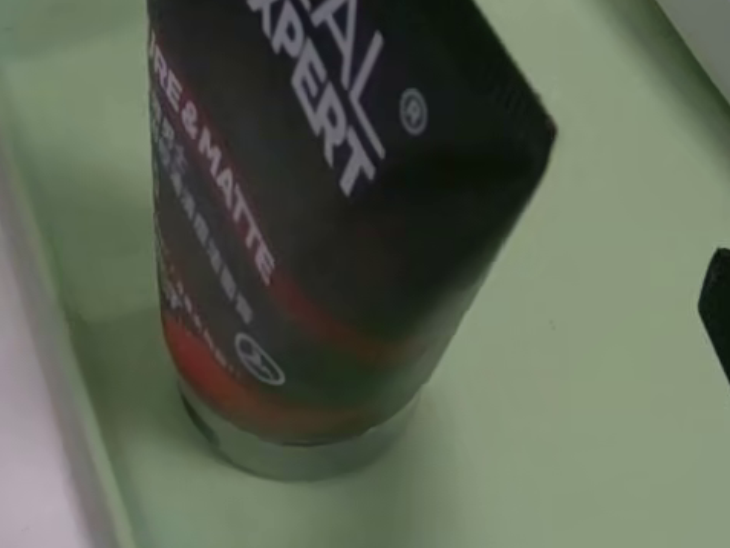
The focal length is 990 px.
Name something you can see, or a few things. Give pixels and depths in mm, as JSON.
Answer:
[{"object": "dark pouch", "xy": [337, 163], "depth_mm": 92}]

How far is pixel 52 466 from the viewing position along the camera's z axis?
0.609 ft

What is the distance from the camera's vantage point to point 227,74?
110mm

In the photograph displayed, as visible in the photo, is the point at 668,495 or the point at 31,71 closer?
the point at 668,495

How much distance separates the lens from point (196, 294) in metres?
0.139

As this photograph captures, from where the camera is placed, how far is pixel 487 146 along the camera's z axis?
75mm

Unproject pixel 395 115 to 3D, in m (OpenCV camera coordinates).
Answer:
(0.002, -0.013, 0.082)

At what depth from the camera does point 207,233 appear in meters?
0.127

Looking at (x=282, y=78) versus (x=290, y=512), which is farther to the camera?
(x=290, y=512)

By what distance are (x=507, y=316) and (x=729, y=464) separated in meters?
0.049

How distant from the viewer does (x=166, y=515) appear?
18.0cm

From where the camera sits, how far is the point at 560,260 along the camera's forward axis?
21.0cm

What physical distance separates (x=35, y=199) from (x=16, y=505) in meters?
0.064

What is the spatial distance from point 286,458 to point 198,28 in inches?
3.32

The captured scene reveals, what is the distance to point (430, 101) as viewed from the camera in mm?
77

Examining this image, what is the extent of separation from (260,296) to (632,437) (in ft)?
0.336

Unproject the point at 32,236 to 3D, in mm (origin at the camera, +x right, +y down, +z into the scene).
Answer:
(-67, -8, 192)

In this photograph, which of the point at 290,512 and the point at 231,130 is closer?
the point at 231,130
